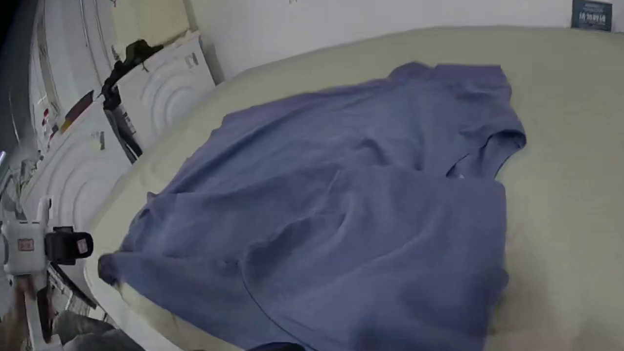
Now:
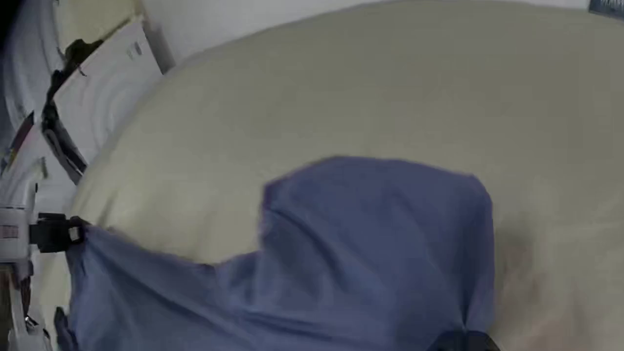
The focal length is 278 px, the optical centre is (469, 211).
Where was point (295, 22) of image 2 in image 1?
[342, 39]
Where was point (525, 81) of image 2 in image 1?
[514, 61]
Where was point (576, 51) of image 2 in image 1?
[549, 49]
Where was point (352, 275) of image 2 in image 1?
[434, 112]
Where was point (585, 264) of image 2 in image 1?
[537, 111]
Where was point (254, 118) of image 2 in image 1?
[346, 82]
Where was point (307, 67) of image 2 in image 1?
[373, 61]
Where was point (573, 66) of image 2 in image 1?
[544, 55]
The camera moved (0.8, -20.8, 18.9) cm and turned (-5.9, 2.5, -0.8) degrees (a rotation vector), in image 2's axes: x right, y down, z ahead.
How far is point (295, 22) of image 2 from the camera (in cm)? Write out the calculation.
Same point in image 1: (342, 39)
Lens distortion: too large to triangulate
Estimated depth ≈ 68.0 cm
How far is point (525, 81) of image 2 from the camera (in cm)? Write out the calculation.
Same point in image 1: (514, 61)
Lens distortion: too large to triangulate
Estimated depth ≈ 30.4 cm
